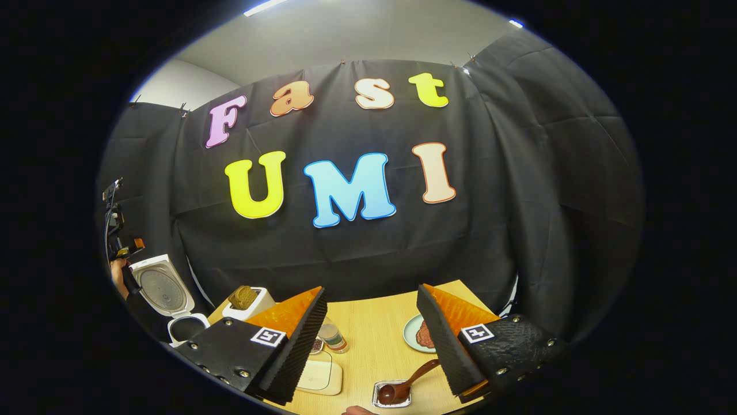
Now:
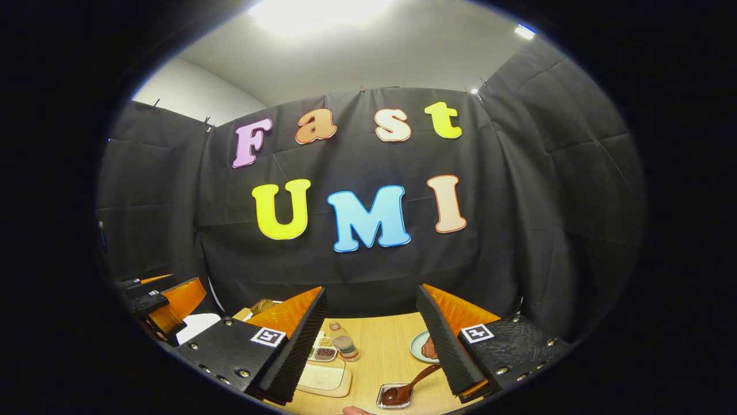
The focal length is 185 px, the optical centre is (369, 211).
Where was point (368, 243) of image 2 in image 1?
[350, 216]
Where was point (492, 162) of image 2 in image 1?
[481, 132]
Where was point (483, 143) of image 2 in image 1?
[471, 113]
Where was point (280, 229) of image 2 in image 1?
[255, 207]
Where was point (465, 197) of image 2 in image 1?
[453, 166]
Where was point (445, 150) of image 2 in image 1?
[431, 118]
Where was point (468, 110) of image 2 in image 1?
[455, 82]
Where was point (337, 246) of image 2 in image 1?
[317, 222]
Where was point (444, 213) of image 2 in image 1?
[431, 182]
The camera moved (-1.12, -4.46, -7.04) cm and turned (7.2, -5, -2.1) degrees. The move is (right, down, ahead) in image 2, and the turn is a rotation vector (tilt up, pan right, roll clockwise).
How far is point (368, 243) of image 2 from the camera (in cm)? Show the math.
In image 1: (350, 216)
Lens distortion: small
Corrected for the turn = (350, 216) rotated by (-7.2, 5, 2.1) degrees = (366, 239)
Parallax in y = 239 - 243 = -4 px, too small to triangulate
Depth by eye ≈ 81.5 cm
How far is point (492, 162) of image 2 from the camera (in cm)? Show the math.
In image 1: (481, 132)
Lens distortion: too large to triangulate
Depth by eye ≈ 79.9 cm
